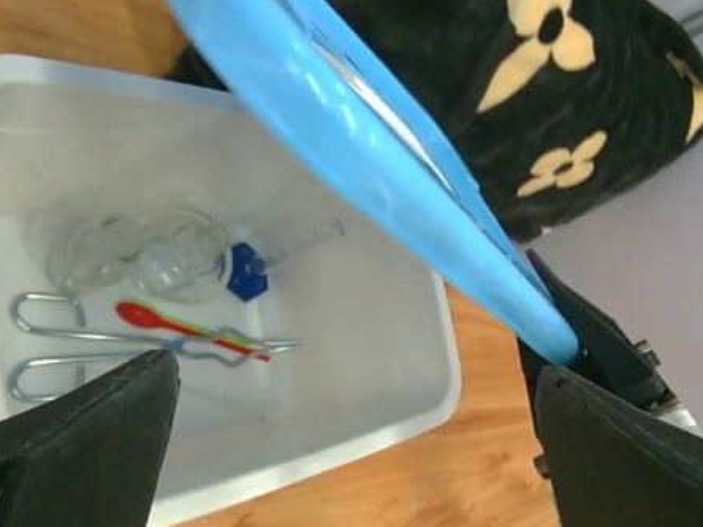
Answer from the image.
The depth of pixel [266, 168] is 479 mm.
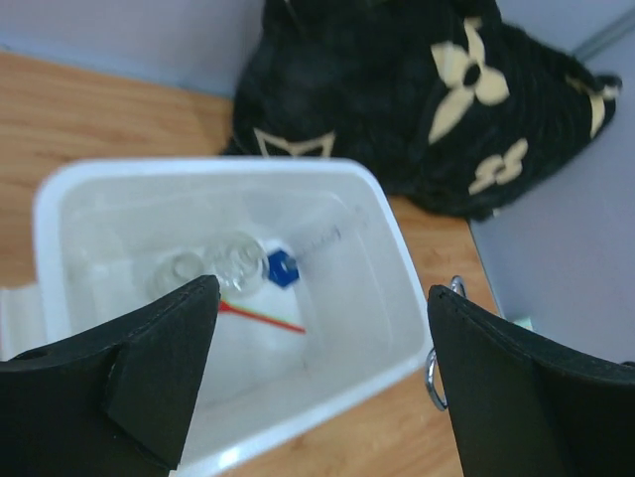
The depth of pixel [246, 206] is 418 mm.
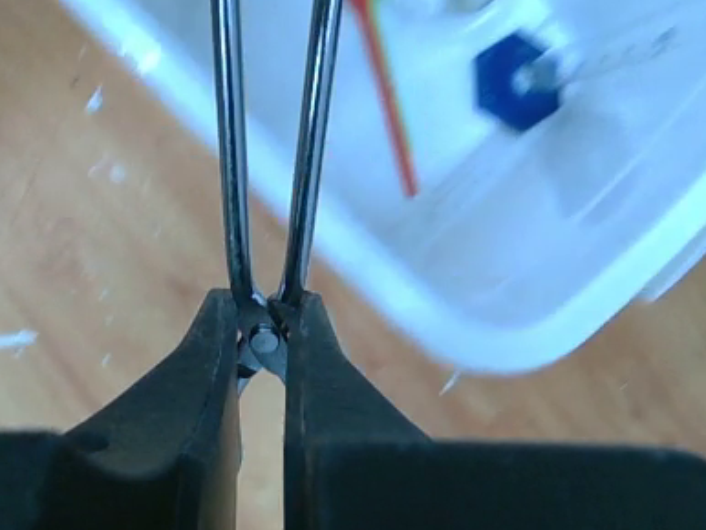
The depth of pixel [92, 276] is 379 mm.
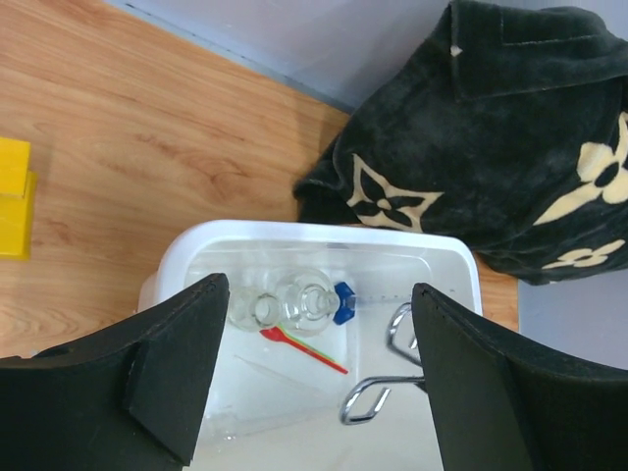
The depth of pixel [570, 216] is 473 mm.
